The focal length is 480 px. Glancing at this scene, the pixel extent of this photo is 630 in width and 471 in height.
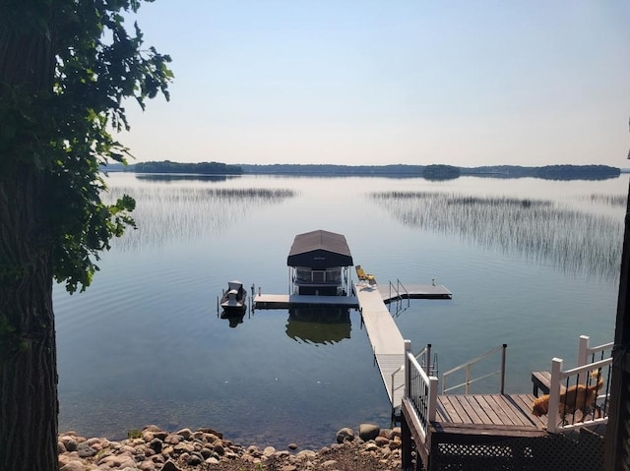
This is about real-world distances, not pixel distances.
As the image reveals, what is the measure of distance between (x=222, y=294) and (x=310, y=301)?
4773 millimetres

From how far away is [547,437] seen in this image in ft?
23.2

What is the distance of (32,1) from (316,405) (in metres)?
12.6

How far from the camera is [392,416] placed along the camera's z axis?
13.6 metres

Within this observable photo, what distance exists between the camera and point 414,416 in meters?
8.41

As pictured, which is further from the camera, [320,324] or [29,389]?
[320,324]

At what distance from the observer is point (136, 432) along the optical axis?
1198 centimetres

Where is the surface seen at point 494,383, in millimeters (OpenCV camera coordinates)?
(5779, 4781, 15406)

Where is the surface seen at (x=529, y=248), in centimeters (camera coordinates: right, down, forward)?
(1672, 100, 3741)

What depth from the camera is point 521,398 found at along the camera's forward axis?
28.3 ft

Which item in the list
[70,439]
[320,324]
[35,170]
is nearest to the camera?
[35,170]

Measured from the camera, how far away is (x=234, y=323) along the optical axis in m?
22.1

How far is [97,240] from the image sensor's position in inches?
249

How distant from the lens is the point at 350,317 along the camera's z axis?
76.3ft

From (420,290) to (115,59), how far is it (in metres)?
22.7

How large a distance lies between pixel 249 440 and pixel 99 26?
10.6 metres

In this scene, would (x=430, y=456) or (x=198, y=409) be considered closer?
(x=430, y=456)

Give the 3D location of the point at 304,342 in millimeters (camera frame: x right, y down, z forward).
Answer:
(-432, 4488, 20031)

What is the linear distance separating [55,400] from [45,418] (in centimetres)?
24

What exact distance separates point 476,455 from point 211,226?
43.9 m

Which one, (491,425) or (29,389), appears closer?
(29,389)

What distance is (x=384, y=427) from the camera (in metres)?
13.3

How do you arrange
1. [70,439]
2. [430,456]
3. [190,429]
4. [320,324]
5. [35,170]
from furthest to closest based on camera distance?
[320,324], [190,429], [70,439], [430,456], [35,170]
